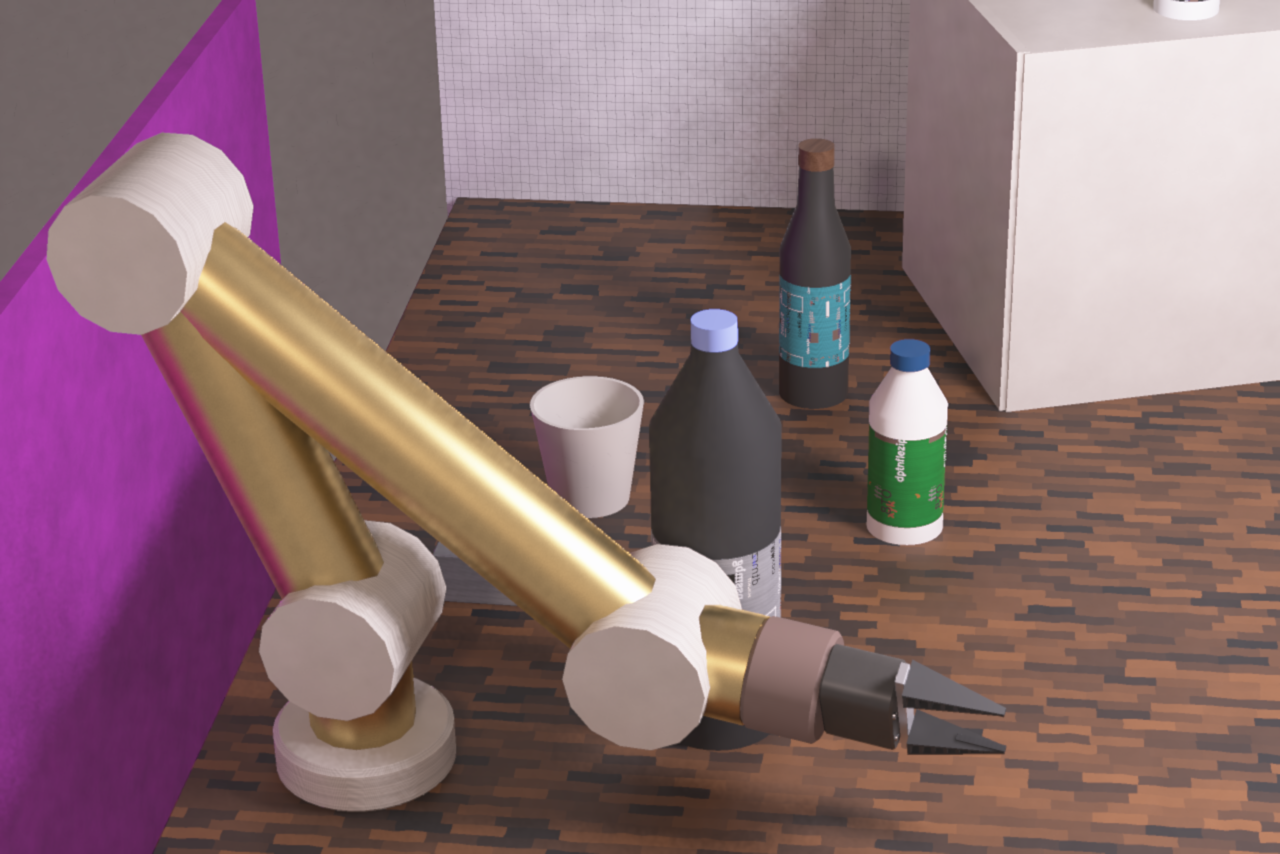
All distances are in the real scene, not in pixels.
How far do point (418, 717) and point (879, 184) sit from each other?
989 millimetres

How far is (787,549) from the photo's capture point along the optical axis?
2.03 metres

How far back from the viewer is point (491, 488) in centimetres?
164.9

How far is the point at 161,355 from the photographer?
164.3 cm

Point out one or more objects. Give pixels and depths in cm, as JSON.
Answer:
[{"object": "bottle", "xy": [906, 450], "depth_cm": 199.4}]

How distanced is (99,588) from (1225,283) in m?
0.98

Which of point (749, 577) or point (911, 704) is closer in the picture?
point (911, 704)

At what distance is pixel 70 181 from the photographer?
4297 mm

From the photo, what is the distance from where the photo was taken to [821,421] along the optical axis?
221.3 centimetres

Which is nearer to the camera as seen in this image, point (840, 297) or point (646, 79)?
point (840, 297)

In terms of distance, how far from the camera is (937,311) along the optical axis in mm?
2375

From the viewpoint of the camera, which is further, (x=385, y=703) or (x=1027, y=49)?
(x=1027, y=49)

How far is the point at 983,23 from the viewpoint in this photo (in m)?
2.15

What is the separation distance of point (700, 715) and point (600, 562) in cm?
11.6

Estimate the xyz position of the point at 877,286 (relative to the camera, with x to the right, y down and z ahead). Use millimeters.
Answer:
(223, -132, 2441)

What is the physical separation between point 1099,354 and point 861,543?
31.8cm

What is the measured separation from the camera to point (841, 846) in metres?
1.71

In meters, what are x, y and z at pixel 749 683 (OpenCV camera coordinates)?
(0.069, 0.163, 1.651)
